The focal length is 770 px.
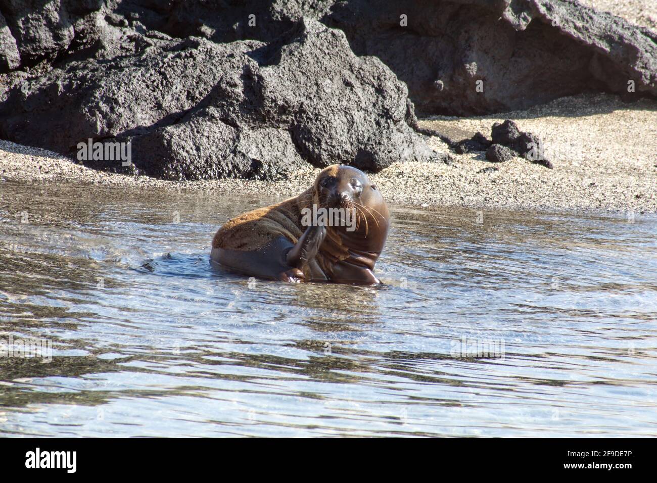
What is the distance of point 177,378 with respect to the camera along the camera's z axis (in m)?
3.46

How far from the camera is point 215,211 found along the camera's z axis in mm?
9461

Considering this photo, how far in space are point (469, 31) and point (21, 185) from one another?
991 centimetres

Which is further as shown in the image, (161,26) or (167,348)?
(161,26)

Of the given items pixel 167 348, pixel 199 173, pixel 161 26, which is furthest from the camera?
pixel 161 26

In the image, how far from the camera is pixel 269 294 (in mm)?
5609

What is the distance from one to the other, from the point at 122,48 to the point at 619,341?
39.8 ft

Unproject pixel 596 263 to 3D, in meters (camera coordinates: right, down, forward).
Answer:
(2.51, 0.21, 7.26)

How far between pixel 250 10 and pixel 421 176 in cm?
616

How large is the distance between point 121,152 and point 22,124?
6.96 ft

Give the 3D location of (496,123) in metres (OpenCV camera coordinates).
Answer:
(3.34, -2.36, 15.41)

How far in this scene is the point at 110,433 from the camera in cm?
276

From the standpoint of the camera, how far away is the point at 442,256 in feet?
24.1

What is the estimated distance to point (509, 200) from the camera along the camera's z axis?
37.2ft

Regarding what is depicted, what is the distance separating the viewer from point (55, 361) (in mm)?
3598

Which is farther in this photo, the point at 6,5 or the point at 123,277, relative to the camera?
the point at 6,5

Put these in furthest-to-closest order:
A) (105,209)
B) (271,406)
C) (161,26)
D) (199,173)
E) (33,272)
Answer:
1. (161,26)
2. (199,173)
3. (105,209)
4. (33,272)
5. (271,406)

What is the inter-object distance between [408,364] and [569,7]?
551 inches

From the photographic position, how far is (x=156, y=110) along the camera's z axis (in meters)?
12.5

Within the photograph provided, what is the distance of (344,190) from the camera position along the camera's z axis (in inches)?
237

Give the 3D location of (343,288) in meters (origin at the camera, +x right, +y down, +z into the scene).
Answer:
(0.12, 0.37, 6.18)

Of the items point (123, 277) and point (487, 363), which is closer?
point (487, 363)
